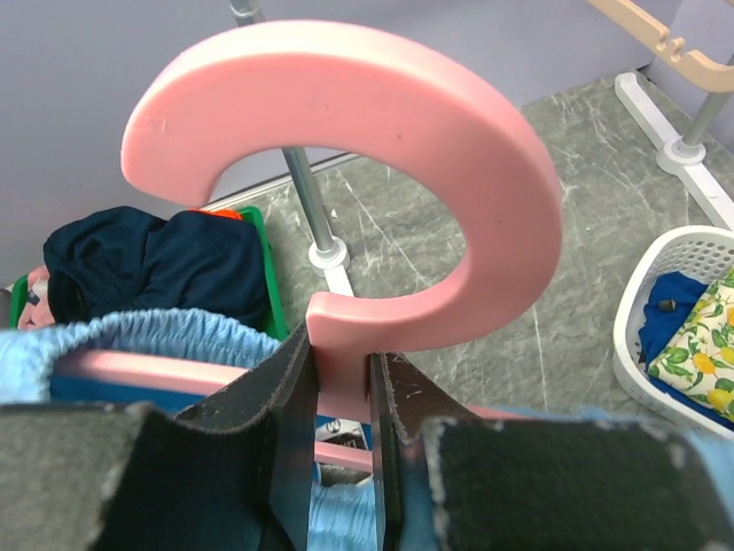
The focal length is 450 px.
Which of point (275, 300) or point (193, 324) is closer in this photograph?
point (193, 324)

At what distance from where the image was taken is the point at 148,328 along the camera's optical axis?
160 millimetres

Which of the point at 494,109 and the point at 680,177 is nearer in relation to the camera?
the point at 494,109

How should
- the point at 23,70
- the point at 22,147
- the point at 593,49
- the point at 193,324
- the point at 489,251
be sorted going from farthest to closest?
the point at 593,49 → the point at 22,147 → the point at 23,70 → the point at 193,324 → the point at 489,251

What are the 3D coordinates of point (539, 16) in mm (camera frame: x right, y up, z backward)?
(262, 394, -669)

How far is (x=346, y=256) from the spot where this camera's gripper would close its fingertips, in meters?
0.508

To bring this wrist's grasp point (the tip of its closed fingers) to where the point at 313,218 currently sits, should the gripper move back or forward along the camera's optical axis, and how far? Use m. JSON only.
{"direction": "forward", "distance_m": 0.418}

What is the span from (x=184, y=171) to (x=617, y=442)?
0.253ft

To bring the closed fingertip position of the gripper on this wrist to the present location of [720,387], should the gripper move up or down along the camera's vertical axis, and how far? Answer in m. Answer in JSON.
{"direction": "down", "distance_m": 0.094}

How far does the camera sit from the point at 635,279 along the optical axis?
1.673ft

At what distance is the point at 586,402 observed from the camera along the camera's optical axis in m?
0.535

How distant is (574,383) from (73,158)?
2.351 feet

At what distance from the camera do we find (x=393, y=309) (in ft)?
0.355

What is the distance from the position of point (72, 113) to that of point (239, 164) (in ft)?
0.778

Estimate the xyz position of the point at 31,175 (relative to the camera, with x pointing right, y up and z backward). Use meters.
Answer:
(-0.450, 0.139, -0.598)

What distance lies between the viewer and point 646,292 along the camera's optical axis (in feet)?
1.850

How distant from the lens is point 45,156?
58.6 centimetres

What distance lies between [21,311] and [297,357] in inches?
27.44

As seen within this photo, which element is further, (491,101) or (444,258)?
(444,258)

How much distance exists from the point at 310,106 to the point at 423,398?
0.180ft

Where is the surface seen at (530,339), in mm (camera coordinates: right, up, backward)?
(214, -79, -580)

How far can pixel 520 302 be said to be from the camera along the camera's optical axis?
0.323ft

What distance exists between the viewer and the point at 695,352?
18.73 inches

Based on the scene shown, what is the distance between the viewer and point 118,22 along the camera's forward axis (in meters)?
0.500

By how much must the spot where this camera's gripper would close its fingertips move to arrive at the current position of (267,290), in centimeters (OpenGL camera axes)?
(-12.4, 0.1, -45.0)

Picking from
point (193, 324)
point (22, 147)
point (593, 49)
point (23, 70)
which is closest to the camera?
point (193, 324)

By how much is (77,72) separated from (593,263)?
0.700 meters
